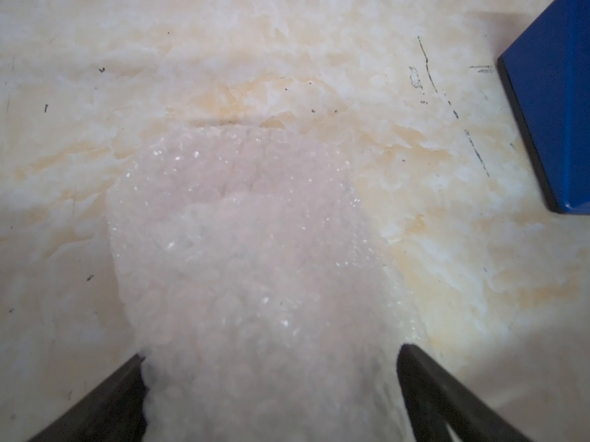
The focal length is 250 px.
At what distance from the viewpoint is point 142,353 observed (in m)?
0.089

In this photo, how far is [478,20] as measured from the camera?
267mm

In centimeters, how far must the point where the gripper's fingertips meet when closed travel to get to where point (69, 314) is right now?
12.5

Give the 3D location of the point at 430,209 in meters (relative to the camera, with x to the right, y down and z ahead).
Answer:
(0.097, -0.008, 0.188)

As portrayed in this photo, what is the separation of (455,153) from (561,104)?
0.079 meters

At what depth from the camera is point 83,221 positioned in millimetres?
145

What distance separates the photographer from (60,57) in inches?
6.98

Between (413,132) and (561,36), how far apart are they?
0.123 meters

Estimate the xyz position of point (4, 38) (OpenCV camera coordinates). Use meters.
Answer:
(-0.226, -0.133, 0.174)

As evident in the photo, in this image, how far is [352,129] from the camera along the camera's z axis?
199 mm

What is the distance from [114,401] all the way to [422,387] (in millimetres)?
95

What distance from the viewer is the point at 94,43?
0.186 meters

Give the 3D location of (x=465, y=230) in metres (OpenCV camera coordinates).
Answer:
(0.121, 0.006, 0.188)

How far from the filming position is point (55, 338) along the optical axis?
4.96 inches

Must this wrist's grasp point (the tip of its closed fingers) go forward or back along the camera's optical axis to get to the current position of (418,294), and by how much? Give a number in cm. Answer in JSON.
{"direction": "forward", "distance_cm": 7.2}

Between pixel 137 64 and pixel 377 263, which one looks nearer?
pixel 377 263

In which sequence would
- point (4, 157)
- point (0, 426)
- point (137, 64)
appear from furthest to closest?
1. point (137, 64)
2. point (4, 157)
3. point (0, 426)

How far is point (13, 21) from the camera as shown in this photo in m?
0.180

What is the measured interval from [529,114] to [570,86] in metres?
0.027

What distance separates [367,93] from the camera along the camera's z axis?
0.698ft

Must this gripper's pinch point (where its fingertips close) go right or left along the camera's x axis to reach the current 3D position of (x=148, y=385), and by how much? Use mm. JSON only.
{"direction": "left", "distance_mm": 46}

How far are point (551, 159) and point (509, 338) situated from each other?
0.134 m

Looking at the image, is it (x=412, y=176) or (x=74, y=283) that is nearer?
(x=74, y=283)

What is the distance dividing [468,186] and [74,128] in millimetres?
292

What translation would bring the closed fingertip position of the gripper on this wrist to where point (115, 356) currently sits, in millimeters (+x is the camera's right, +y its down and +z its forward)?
(-91, 20, 33)

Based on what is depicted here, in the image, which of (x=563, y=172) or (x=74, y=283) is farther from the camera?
(x=563, y=172)

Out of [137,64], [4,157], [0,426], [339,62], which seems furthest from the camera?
[339,62]
